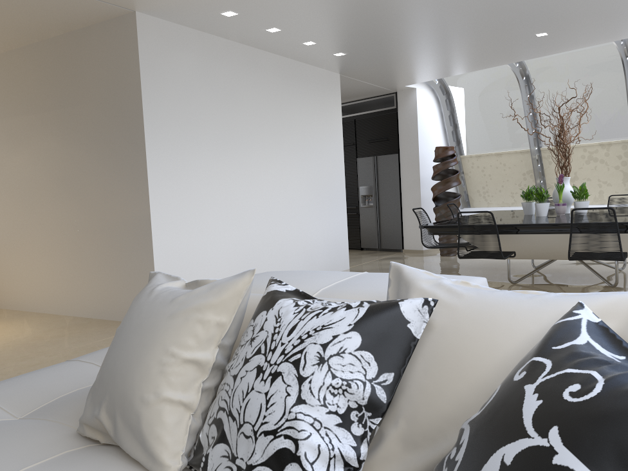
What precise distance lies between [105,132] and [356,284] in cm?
439

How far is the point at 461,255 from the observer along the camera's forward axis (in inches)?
219

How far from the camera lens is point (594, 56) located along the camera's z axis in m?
8.53

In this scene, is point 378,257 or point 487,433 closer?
point 487,433

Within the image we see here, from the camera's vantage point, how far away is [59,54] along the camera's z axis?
5.80 metres

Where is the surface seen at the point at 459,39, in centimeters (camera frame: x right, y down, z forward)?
(173, -234, 680)

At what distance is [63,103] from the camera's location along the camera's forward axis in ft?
19.1

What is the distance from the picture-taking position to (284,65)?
7.20 metres

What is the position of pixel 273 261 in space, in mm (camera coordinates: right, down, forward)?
(-491, 318, 6968)

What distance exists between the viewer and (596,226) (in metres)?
5.22

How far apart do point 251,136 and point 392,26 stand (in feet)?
6.47

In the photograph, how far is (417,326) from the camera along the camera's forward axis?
4.10ft

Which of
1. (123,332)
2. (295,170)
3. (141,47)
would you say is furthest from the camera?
(295,170)

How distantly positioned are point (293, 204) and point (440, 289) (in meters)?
6.04

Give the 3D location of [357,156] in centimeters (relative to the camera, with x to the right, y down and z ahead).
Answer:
(84, -154, 1103)

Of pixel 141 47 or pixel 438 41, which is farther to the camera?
pixel 438 41

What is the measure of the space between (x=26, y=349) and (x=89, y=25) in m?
3.08

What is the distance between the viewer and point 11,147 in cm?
638

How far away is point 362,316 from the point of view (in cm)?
128

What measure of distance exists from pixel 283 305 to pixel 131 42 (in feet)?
14.9

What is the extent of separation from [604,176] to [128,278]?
749 centimetres

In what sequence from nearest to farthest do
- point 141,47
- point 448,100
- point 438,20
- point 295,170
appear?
point 141,47
point 438,20
point 295,170
point 448,100

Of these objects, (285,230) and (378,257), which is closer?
(285,230)
